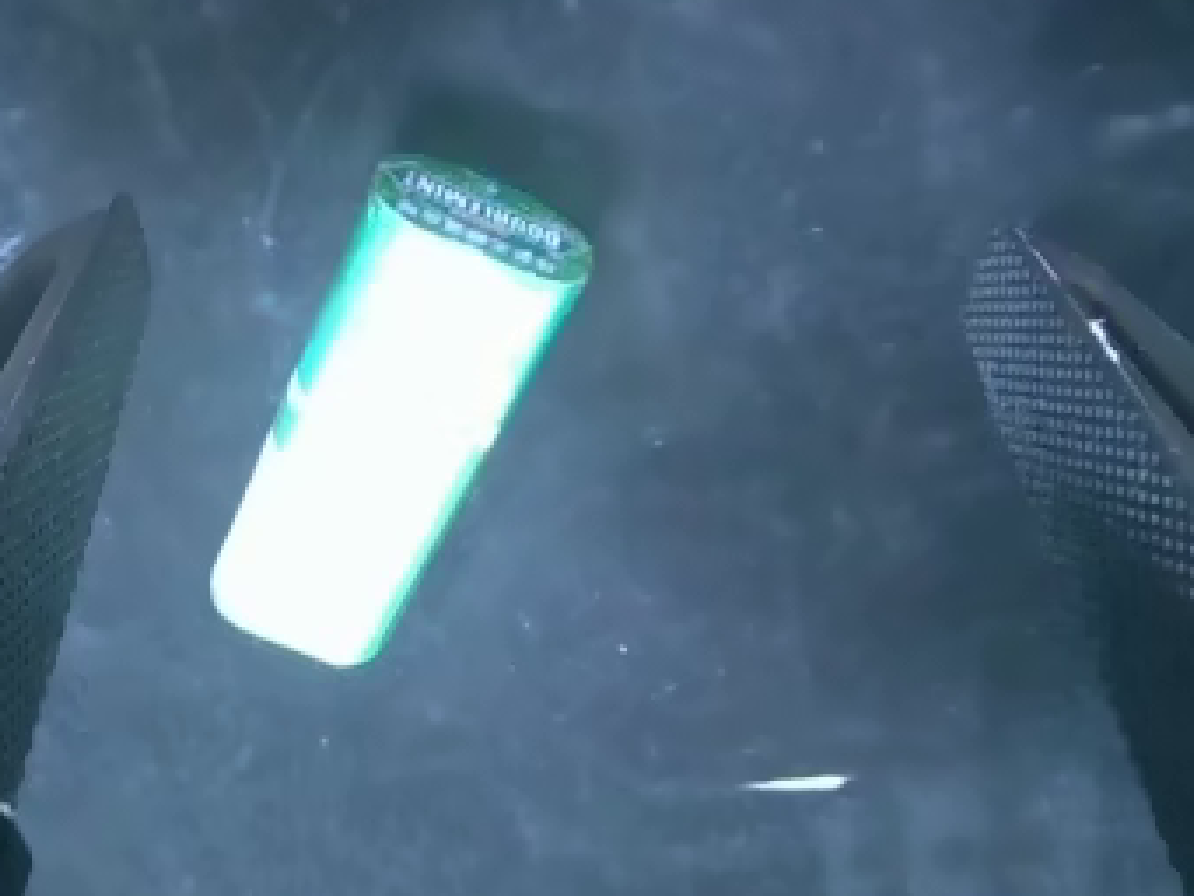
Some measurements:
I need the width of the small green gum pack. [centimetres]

3.0

